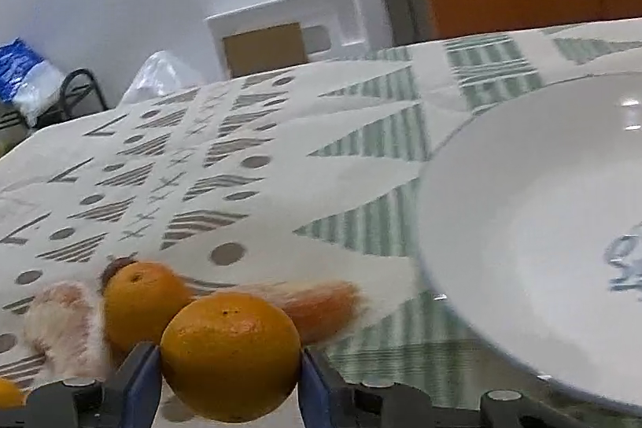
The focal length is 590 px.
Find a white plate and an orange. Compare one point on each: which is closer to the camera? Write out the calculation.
White plate: at (638, 234), depth ≈ 20.7 cm
Orange: at (231, 348), depth ≈ 12.1 cm
Comparison: 12.1 < 20.7
Answer: orange
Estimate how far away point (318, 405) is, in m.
0.103
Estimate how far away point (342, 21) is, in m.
1.624
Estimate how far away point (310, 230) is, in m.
0.293
